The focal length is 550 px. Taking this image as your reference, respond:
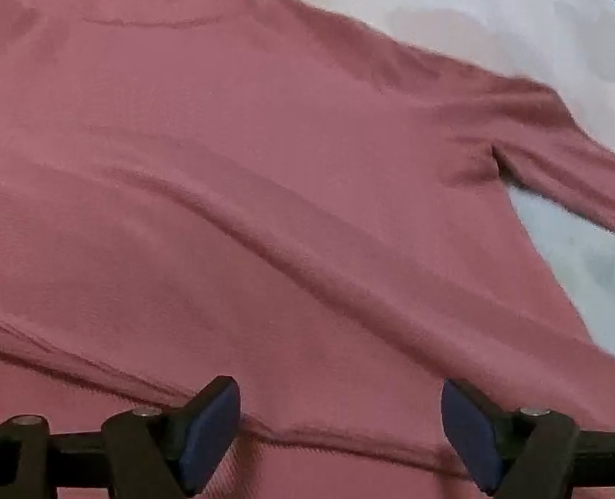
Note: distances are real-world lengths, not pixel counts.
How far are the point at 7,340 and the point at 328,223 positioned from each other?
132 mm

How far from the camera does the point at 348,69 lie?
1.149 feet

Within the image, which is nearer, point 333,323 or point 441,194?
point 333,323

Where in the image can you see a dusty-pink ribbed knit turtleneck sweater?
[204,177]

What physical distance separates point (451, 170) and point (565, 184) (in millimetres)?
105

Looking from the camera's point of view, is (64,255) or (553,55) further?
(553,55)

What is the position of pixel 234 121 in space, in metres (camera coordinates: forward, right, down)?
(0.274, -0.037, -0.065)

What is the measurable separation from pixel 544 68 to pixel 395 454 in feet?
1.381

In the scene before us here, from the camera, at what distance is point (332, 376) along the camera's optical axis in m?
0.192

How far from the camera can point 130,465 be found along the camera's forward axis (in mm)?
82

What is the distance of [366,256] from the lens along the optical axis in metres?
0.222

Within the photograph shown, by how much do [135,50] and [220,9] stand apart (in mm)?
80

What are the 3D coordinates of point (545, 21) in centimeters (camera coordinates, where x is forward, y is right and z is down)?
(54.9, 26.6, -26.0)

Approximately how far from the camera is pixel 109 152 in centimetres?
21.8

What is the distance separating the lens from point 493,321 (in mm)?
223

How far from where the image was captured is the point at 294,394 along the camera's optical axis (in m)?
0.184

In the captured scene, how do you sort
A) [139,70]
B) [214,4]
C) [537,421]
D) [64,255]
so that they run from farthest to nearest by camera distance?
[214,4] > [139,70] > [64,255] > [537,421]

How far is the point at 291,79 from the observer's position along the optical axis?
0.319 meters
